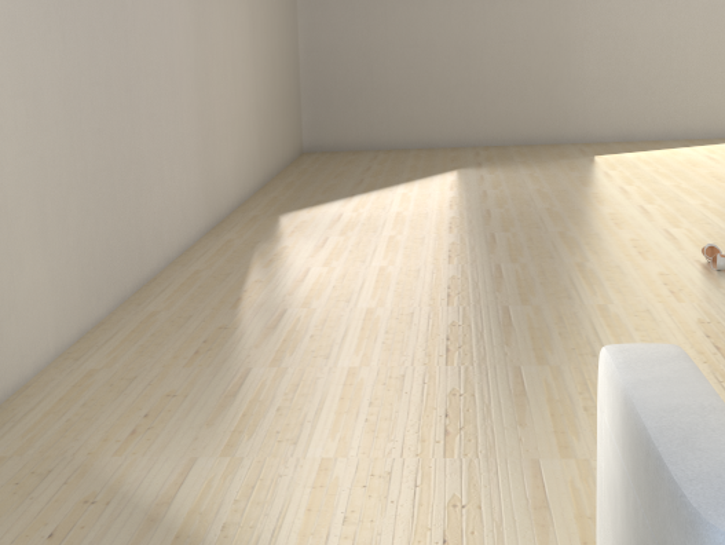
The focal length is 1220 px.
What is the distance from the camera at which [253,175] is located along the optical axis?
8757mm

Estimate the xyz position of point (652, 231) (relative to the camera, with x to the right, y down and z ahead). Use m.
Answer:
(1.52, -0.21, 6.55)

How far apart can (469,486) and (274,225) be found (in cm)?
440

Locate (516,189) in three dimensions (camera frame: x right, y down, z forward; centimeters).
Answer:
(105, -57, 845)

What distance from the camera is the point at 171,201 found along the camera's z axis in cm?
617

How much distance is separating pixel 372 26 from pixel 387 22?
14cm

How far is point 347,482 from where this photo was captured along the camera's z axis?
3049mm

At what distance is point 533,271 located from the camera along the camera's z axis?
5.61m

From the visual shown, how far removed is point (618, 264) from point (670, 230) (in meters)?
1.00

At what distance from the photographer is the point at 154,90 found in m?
5.87

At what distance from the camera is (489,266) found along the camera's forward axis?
5771mm

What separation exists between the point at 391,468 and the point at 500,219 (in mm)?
4157

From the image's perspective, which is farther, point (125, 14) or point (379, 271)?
point (379, 271)

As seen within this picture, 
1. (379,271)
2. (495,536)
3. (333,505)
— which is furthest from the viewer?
(379,271)

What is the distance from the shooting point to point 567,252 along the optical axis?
6.05 meters

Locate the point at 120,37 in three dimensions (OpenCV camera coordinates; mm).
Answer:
(-1056, -1024, 5276)

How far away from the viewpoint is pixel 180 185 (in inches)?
252

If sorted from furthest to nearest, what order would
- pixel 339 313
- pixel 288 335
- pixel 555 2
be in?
pixel 555 2 → pixel 339 313 → pixel 288 335

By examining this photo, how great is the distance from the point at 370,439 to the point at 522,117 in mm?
8460

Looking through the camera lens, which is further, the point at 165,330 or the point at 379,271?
the point at 379,271

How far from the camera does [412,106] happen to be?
1153cm

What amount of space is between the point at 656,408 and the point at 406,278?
3840 mm

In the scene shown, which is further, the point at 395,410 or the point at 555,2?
the point at 555,2
